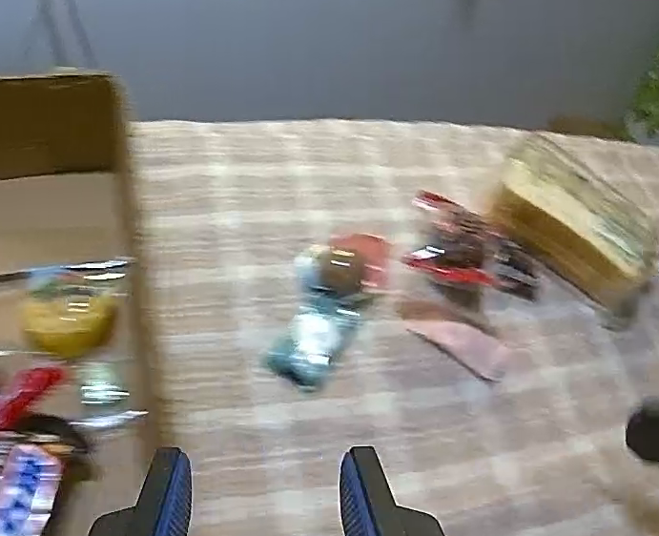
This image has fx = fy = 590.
between the yellow candy near [72, 324] and the tan packet near [573, 234] which is further from camera
Use a full sentence.
Answer:
Out of the yellow candy near [72, 324] and the tan packet near [573, 234], the one further from the camera is the tan packet.
How far is the teal packet near [312, 338] from me, looking through this camera? Use a full sentence.
Answer:
The distance between the lens and the teal packet near [312, 338] is 26.0 centimetres.
farther from camera: point [261, 185] or point [214, 119]? Use a full sentence.
Answer:
In terms of distance to the camera, between point [261, 185] and point [214, 119] the larger belongs to point [214, 119].
What's farther from the viewpoint: point [548, 291] or point [638, 429]? Use a full sentence.
Answer:
Between point [548, 291] and point [638, 429], the greater distance from the camera belongs to point [548, 291].
Measure the straight-line distance from the yellow candy near [72, 324] to point [214, 119]. Use a full sentence.
Answer:
Going straight from the yellow candy near [72, 324] to point [214, 119] covers 61.6 centimetres.
